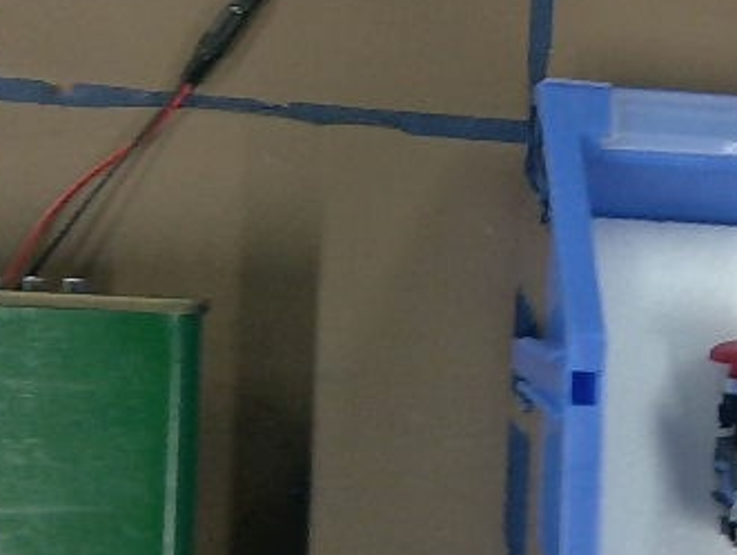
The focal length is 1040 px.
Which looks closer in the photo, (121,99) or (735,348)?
(735,348)

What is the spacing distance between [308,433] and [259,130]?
130mm

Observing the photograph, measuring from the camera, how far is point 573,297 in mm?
315

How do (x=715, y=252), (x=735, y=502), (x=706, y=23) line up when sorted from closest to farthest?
(x=735, y=502) → (x=715, y=252) → (x=706, y=23)

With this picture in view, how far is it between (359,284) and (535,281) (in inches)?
2.98

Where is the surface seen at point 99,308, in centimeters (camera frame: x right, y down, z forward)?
(-9.5, 1.1, 37.8)

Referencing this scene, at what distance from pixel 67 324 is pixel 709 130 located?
24.5 centimetres

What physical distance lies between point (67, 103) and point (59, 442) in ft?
0.490

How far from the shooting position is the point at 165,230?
17.62 inches

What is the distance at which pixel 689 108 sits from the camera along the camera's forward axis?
1.277 feet

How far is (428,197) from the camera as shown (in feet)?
1.458

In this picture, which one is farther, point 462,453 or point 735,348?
point 462,453

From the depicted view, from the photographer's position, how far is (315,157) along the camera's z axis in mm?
446

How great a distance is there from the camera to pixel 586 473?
30.3 centimetres

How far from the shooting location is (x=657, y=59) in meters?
0.441

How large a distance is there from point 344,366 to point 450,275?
6.0cm

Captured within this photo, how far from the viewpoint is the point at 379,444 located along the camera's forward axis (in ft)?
1.460

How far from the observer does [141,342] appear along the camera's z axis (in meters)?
0.378

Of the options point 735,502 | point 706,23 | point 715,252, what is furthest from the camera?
point 706,23

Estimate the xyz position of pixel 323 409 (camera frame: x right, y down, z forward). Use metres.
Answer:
(-0.019, 0.056, 0.446)

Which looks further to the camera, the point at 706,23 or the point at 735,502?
the point at 706,23

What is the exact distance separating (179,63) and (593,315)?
0.226m

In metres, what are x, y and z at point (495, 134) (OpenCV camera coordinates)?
(0.055, -0.062, 0.444)
